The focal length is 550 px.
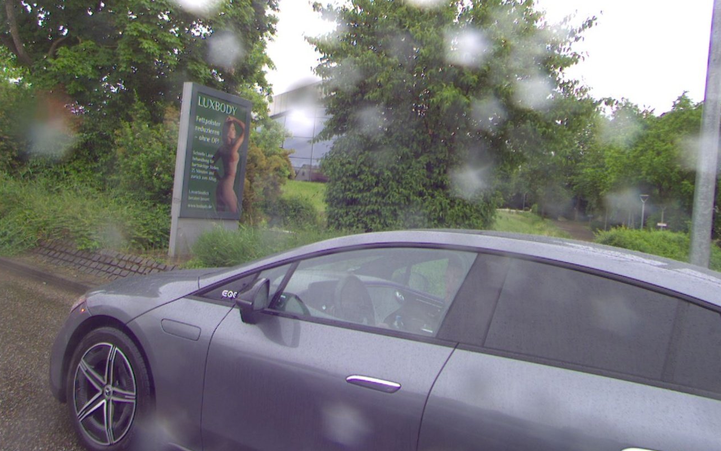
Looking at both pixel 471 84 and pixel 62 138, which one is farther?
pixel 62 138

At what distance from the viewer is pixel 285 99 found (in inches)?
2357

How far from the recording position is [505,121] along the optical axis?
768cm

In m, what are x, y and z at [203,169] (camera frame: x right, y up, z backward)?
(-2.41, 0.83, -8.30)

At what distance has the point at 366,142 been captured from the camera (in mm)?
7554

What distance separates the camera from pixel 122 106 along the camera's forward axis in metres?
10.6

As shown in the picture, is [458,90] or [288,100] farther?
[288,100]

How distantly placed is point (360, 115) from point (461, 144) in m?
1.46

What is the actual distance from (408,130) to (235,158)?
10.2 feet

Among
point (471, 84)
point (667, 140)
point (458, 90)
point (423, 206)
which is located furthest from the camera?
point (667, 140)

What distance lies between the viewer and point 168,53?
9875 mm

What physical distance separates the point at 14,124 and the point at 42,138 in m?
1.32

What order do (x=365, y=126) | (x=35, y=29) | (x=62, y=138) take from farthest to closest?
(x=35, y=29) → (x=62, y=138) → (x=365, y=126)

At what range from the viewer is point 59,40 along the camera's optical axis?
11.4 meters

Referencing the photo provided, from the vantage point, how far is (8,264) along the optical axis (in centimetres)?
782

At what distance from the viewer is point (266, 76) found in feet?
83.2

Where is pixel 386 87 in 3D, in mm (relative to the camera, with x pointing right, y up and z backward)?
(311, 1606, -6610)

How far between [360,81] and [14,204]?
6459 millimetres

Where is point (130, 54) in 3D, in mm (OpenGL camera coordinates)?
(-4157, 2976, -9621)

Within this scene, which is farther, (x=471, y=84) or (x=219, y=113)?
(x=219, y=113)

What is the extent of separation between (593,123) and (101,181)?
864 centimetres

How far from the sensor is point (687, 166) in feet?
124

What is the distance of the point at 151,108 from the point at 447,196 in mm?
8085
